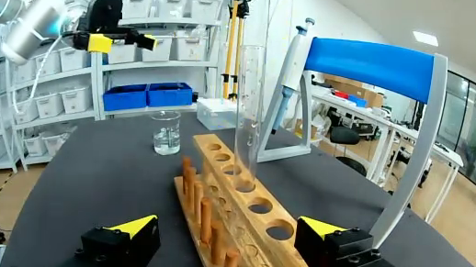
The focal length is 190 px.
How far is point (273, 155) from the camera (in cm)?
41.4
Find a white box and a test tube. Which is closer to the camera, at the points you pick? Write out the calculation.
White box: at (161, 53), depth ≈ 145.3 cm
Test tube: at (250, 92), depth ≈ 14.5 cm
Compare the depths: 14.5 < 145.3
Answer: test tube
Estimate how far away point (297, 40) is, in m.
0.281
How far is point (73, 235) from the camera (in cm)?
17.7
